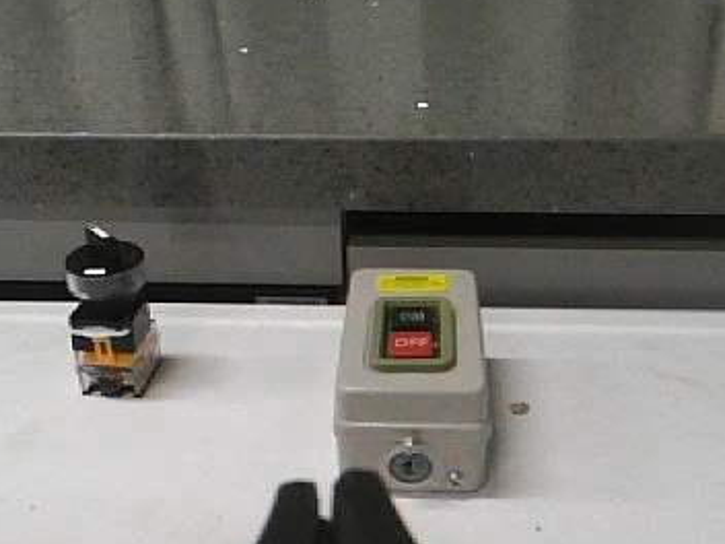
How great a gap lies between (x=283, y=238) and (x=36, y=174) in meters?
0.127

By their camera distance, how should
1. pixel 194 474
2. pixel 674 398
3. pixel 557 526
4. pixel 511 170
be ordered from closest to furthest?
1. pixel 557 526
2. pixel 194 474
3. pixel 674 398
4. pixel 511 170

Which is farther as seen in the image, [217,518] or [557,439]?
[557,439]

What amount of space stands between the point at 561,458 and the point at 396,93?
224 mm

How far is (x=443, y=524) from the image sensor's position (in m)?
0.381

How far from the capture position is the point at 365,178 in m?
0.491

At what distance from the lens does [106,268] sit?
43.0cm

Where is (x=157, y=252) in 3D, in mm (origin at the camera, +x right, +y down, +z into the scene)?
(-108, -10, 529)

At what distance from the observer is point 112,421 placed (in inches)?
17.36

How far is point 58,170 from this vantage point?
1.634 feet

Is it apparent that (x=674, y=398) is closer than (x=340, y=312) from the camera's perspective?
Yes

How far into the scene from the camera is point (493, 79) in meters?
0.567

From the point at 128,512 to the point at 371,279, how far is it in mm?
143

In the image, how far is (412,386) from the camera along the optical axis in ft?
1.230

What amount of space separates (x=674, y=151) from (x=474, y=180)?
9.1cm

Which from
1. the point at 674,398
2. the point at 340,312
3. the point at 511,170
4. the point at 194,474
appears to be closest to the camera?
the point at 194,474

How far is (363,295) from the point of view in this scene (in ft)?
1.434

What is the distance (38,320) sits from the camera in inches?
20.53

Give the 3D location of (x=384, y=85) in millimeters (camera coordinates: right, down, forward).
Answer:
(12, -103, 562)

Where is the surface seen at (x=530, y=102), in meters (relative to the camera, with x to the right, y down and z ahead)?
(0.087, -0.088, 0.530)

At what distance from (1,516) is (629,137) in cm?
31.9

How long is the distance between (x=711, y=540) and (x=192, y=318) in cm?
27.1

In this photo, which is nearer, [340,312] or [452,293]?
[452,293]
